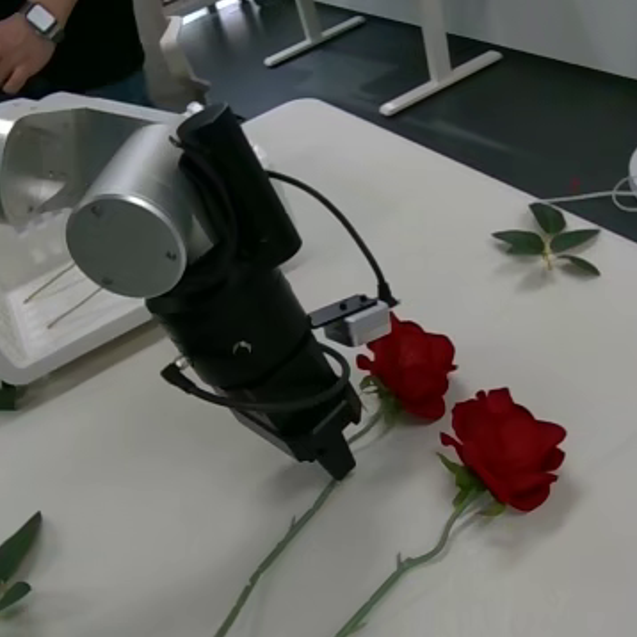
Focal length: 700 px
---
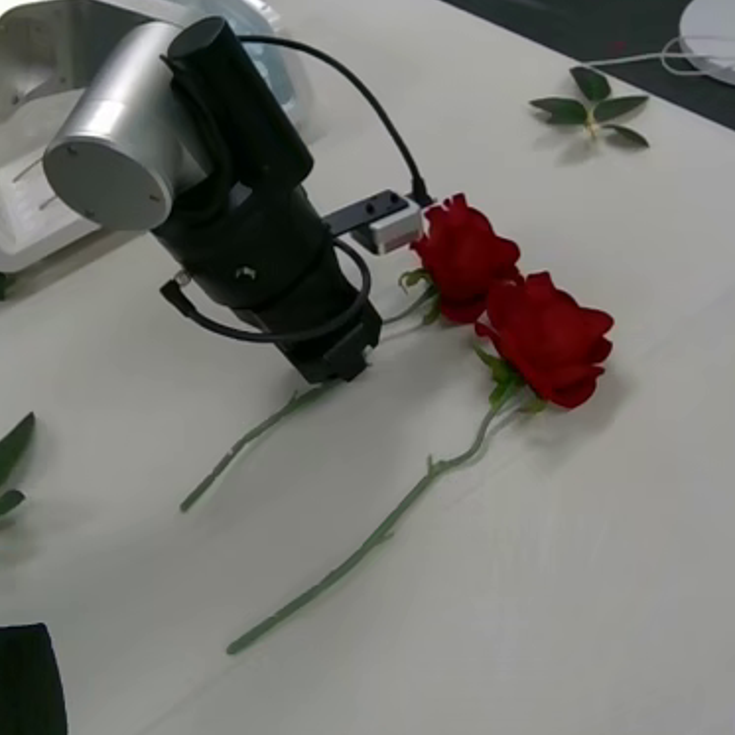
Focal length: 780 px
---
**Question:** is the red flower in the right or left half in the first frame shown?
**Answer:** Right.

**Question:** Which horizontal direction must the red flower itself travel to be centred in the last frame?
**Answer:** Left.

